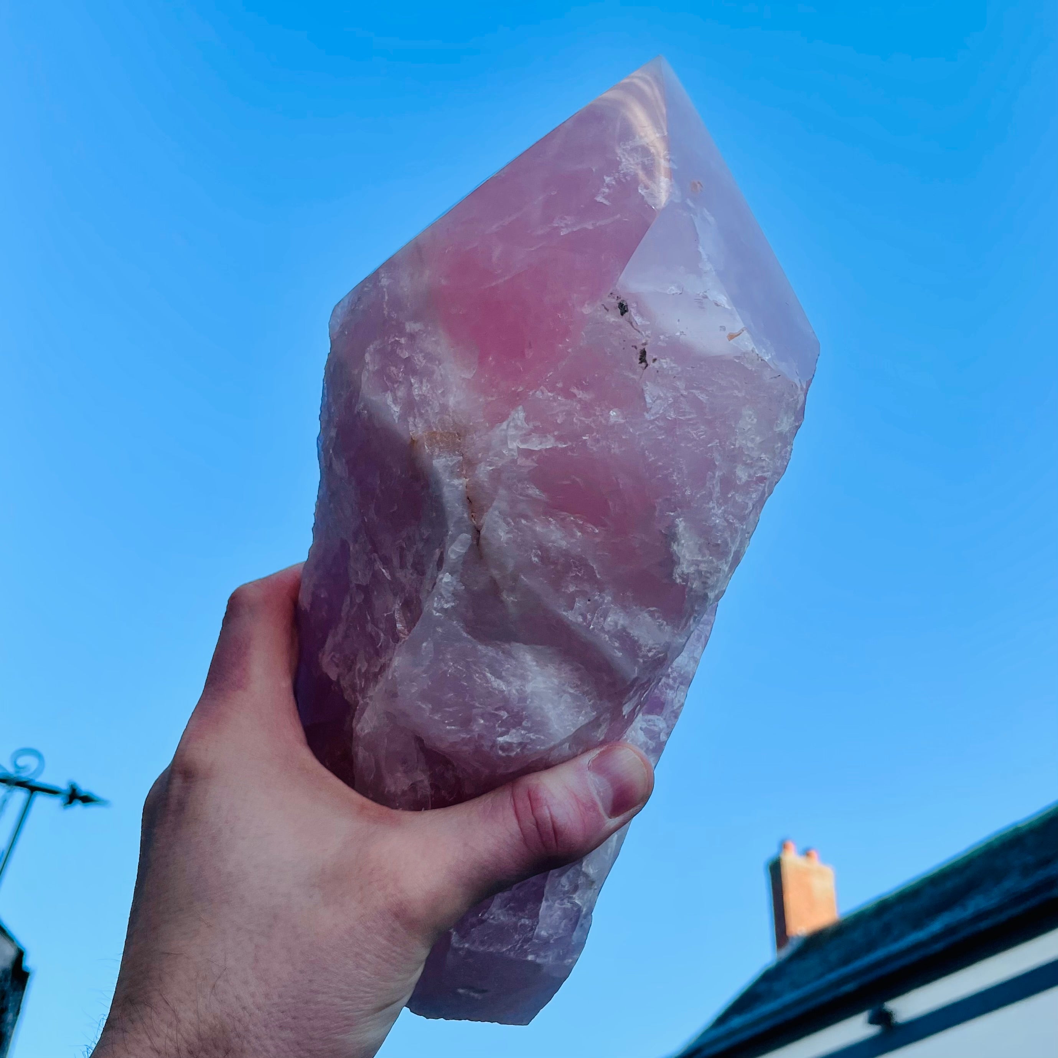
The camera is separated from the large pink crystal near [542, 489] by 15 inches.
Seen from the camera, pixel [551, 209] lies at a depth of 15 inches.
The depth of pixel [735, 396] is 15 inches.
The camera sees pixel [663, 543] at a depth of 15 inches.
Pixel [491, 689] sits 15 inches from the camera.
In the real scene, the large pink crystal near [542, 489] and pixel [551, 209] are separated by 3 inches, point to point.
